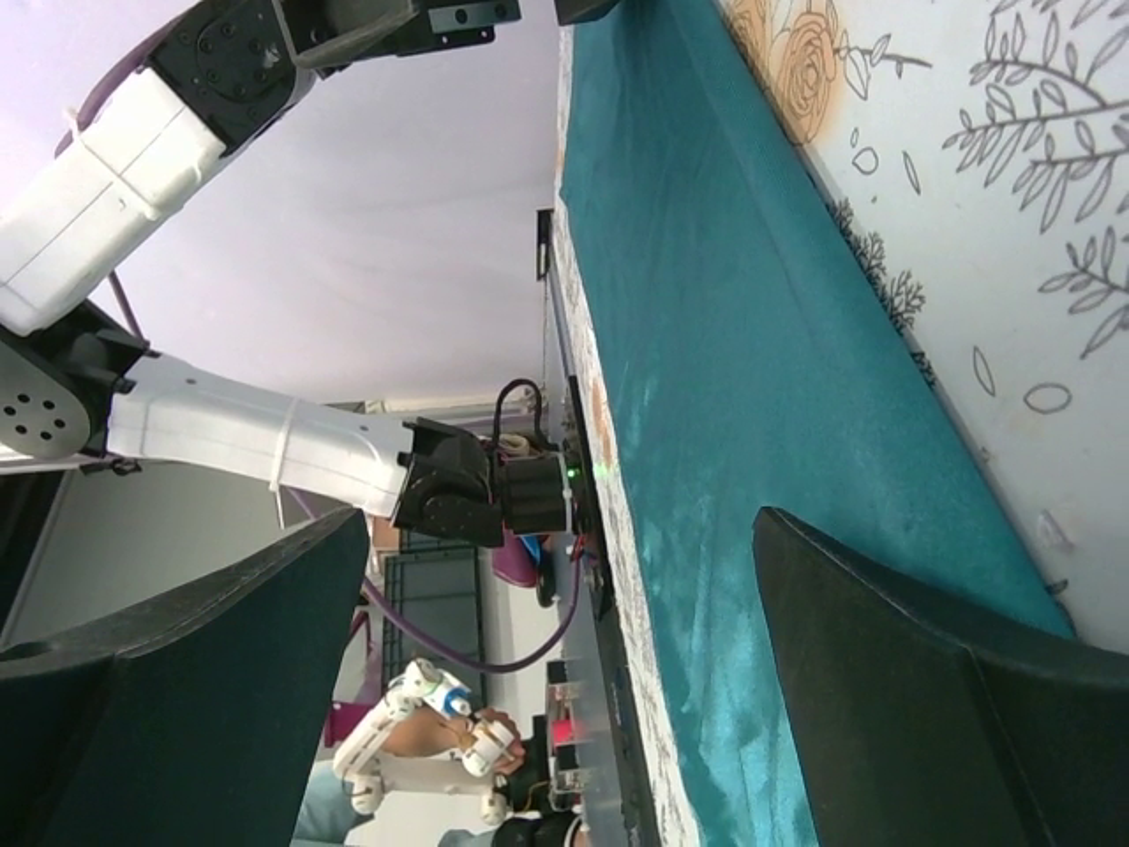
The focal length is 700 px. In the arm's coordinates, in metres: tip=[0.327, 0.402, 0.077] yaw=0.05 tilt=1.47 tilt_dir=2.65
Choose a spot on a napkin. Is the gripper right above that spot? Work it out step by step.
Napkin: at (741, 353)
Where the gripper would land: (811, 506)
Error right in the image ~ -0.048 m
Error up in the image ~ 0.024 m
Image right, in the arm's axes = (cos(yaw), sin(yaw)) = (cos(0.05), sin(0.05)) = (0.999, 0.050)
Image up, in the arm's axes = (-sin(yaw), cos(yaw)) = (-0.050, 0.999)
Move = error right * image right + error up * image up = -0.048 * (0.999, 0.050) + 0.024 * (-0.050, 0.999) = (-0.049, 0.022) m
Target = tip + move = (0.327, 0.402) + (-0.049, 0.022) = (0.278, 0.424) m
Distance to move = sqrt((-0.049)**2 + 0.022**2) = 0.054 m
Lined up (within 0.02 m)? 0.054 >= 0.02, so no
